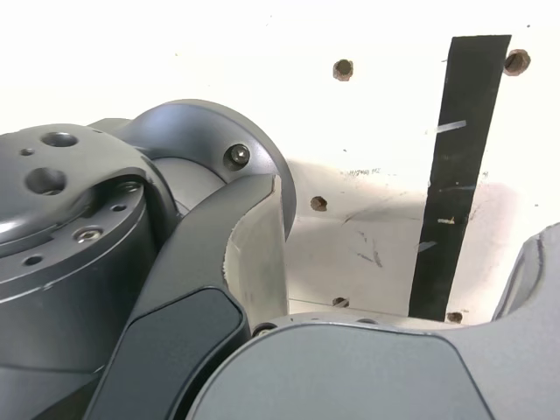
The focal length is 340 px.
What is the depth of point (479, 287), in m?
0.182
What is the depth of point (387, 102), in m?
0.147
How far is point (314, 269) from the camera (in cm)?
20.4
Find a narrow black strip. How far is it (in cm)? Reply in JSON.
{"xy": [475, 59], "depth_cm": 13.1}
